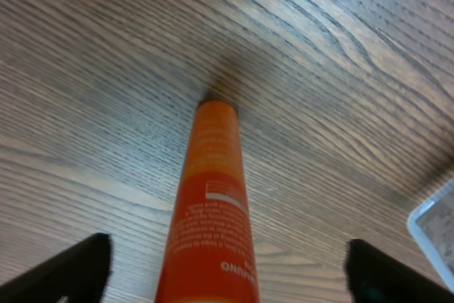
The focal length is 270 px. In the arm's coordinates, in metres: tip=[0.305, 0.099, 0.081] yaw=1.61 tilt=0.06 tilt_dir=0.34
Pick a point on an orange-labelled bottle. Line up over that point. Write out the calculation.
Orange-labelled bottle: at (208, 273)
Where the gripper would land: (224, 137)
Error right in the picture ≈ -0.004 m
Error up in the picture ≈ 0.020 m, after correcting for the viewing angle (in raw pixels, the point is below the landing spot)
Picture right, in the arm's axes = (cos(yaw), sin(yaw)) = (cos(1.61), sin(1.61)) = (-0.039, 0.999)
Picture up, in the arm's axes = (-sin(yaw), cos(yaw)) = (-0.999, -0.039)
Move = error right × picture right + error up × picture up = -0.004 × (-0.039, 0.999) + 0.020 × (-0.999, -0.039) = (-0.020, -0.005) m
Goal = tip + move = (0.305, 0.099) + (-0.020, -0.005) = (0.285, 0.094) m
Distance to move = √((-0.020)² + (-0.005)²) = 0.021 m
Already lined up (within 0.02 m)? 0.021 ≥ 0.02, so no
